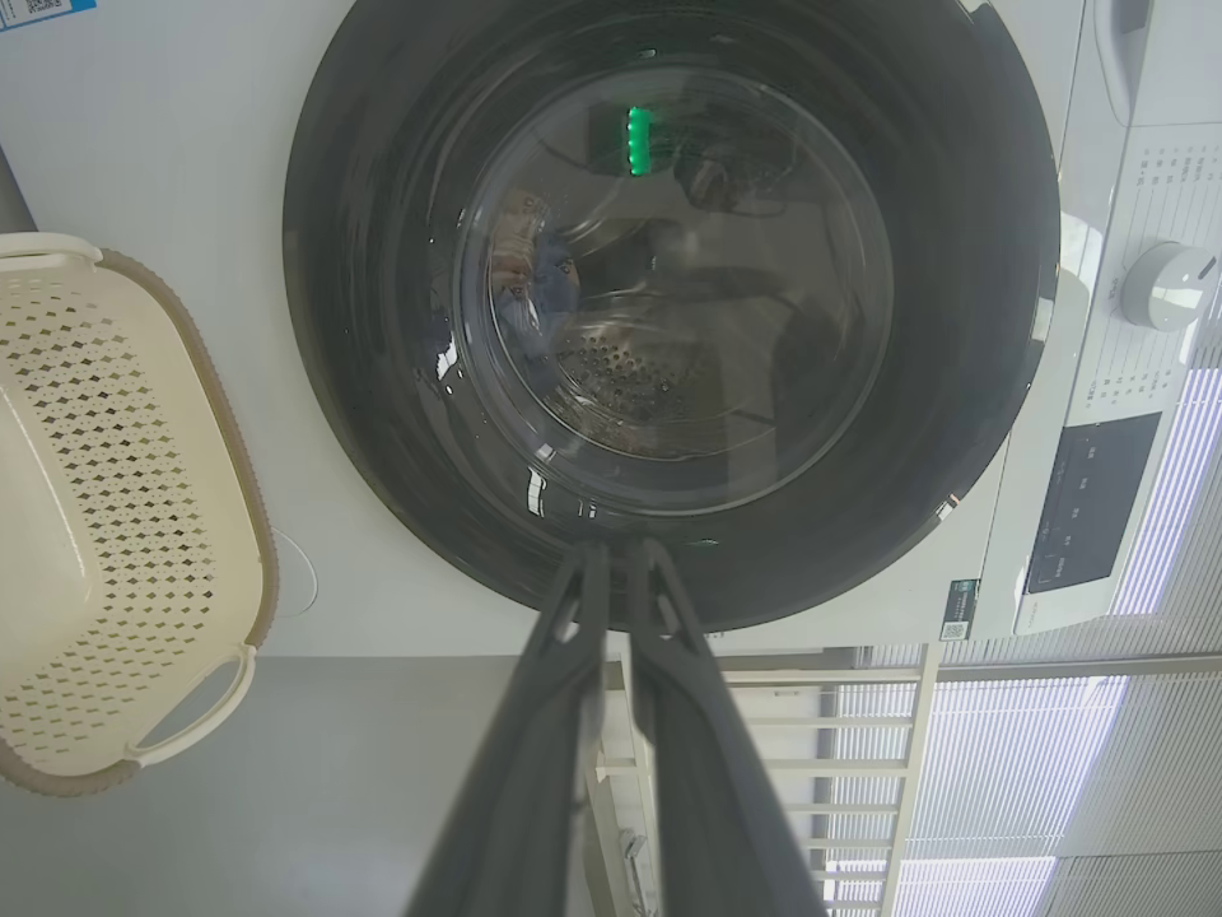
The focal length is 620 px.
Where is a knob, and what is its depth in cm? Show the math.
Pixel: (1169, 288)
Endpoints: (1155, 329), (1183, 245)
Apparent size = √((1183 - 1155)² + (329 - 245)²) = 89 px
Real size ≈ 5.4 cm
Distance = focal length × real size / apparent size = 620 × 5.4 / 89 = 37.6 cm
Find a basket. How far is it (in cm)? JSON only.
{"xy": [49, 571], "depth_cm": 44.5}
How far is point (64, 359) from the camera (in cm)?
42.1
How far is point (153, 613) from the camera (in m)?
0.474
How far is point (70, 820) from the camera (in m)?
0.447
